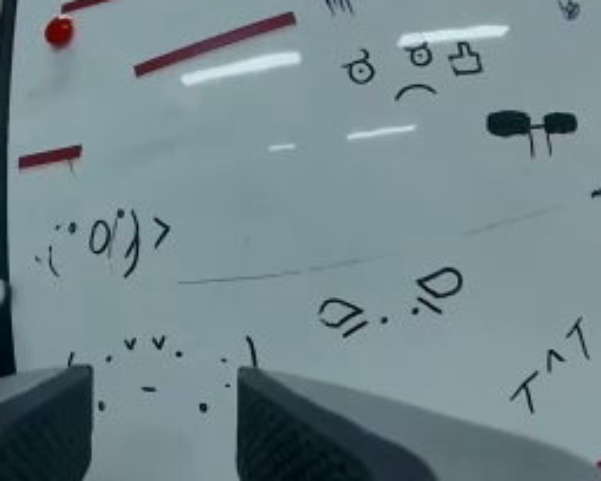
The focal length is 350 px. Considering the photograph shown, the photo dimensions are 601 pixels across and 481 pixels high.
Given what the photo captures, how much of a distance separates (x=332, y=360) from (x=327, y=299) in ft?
0.129

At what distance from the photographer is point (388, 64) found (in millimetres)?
247

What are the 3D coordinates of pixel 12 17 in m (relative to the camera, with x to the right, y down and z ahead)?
(-0.268, -0.224, 0.228)

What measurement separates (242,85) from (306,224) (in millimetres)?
108

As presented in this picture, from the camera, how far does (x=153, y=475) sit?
224mm

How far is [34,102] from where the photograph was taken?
227mm

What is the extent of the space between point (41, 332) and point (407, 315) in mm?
263

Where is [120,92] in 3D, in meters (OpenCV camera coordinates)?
(-0.133, -0.115, 0.234)

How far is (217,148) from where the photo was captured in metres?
0.236

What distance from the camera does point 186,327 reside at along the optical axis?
230mm

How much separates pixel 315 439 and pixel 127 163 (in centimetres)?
22.2

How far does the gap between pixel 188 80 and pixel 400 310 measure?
216mm

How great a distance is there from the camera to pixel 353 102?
0.244 metres

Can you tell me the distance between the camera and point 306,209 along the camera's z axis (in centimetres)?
23.8

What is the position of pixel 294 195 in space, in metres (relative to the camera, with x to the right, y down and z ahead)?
(-0.003, -0.029, 0.238)

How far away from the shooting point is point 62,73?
23.1cm

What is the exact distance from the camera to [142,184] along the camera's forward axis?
232mm

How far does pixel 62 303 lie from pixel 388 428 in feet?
0.787
